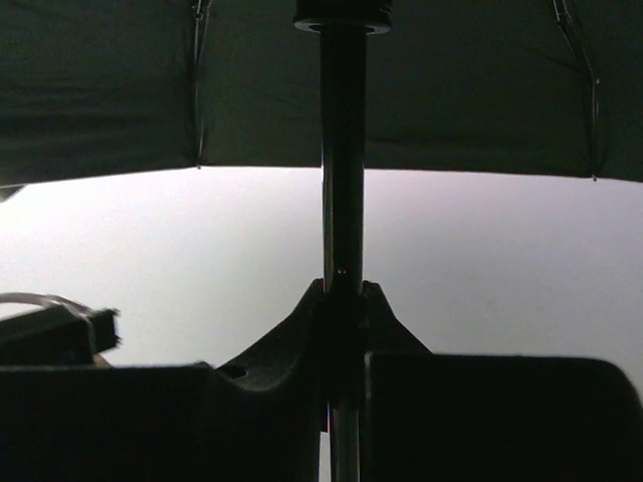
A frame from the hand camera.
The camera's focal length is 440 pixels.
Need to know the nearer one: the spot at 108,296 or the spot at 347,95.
the spot at 347,95
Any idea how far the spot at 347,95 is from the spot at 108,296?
69.6 cm
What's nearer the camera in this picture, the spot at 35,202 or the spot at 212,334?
the spot at 212,334
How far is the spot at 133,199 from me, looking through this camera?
73.0 cm
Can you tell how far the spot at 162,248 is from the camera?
70.3 cm
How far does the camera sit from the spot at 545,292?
60.1 cm
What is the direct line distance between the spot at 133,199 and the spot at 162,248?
9.9 cm
